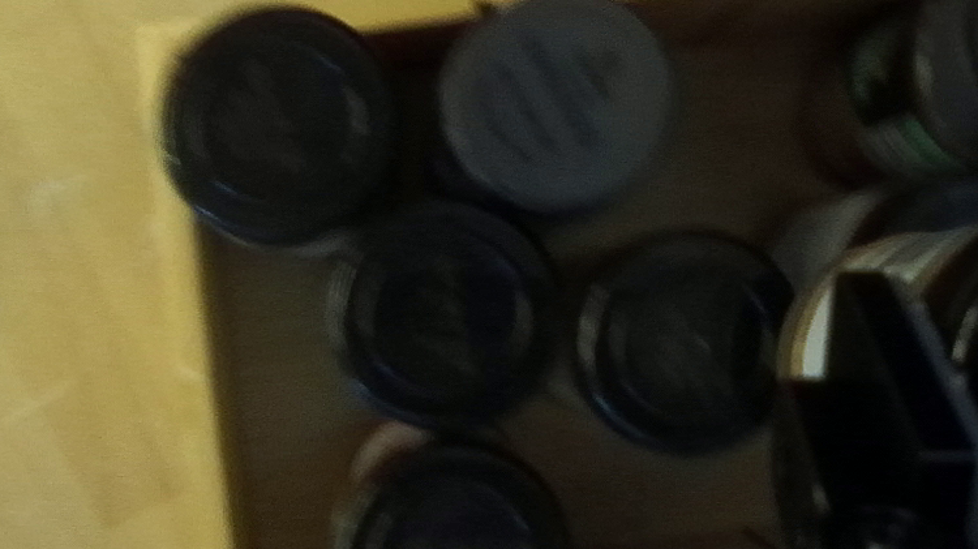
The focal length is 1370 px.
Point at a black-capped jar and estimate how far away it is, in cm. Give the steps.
Location: (445, 308)
Endpoints: (329, 314), (556, 314)
Apparent span = 556 - 329 = 227 px
Actual span ≈ 4.1 cm
Depth = focal length * actual span / apparent span = 1370 * 4.1 / 227 = 24.7 cm
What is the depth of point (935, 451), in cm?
13.2
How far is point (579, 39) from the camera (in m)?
0.250
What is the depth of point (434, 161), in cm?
25.5
